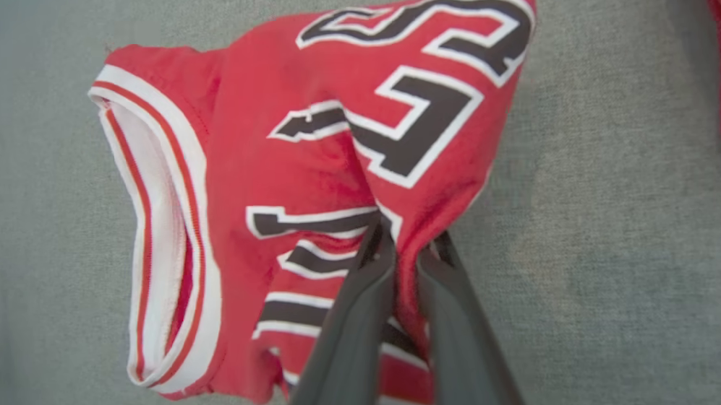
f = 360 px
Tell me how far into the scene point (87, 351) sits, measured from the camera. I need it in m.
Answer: 0.247 m
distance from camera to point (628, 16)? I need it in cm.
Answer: 12.5 cm
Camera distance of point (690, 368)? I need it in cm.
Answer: 10.8 cm
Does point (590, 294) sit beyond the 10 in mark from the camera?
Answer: No
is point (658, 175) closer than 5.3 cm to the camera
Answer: No
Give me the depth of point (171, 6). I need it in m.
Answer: 0.250 m
